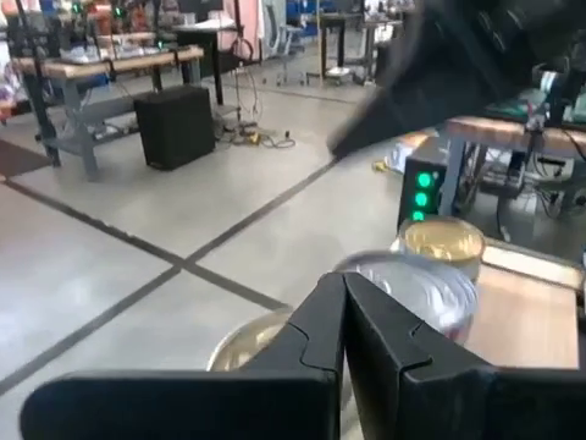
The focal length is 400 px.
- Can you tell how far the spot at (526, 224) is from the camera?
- About 7.3 ft.
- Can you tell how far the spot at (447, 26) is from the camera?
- About 0.5 ft.
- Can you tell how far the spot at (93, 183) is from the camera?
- About 9.8 ft.
